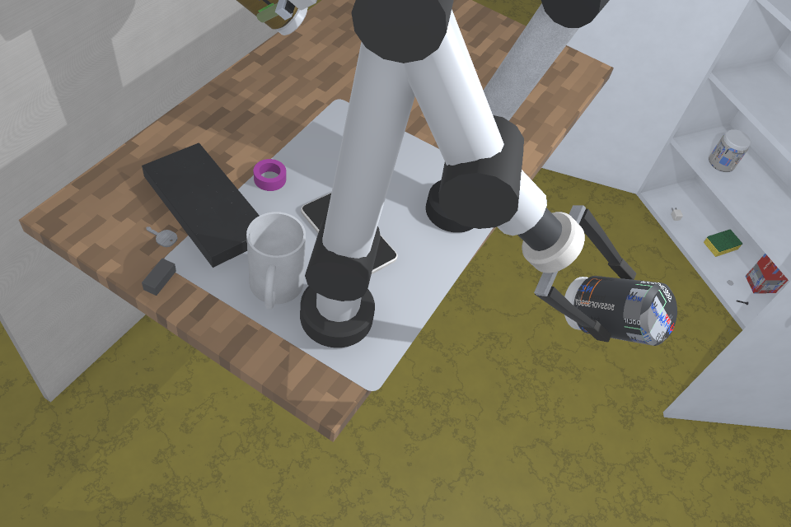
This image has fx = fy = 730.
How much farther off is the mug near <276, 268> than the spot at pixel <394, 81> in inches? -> 11.6 in
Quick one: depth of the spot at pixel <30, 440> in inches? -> 64.6 in
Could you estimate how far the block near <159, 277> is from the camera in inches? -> 37.7 in
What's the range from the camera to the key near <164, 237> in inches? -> 40.0 in
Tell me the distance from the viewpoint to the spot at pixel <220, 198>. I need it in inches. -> 41.0 in
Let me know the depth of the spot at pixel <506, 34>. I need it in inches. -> 55.7 in
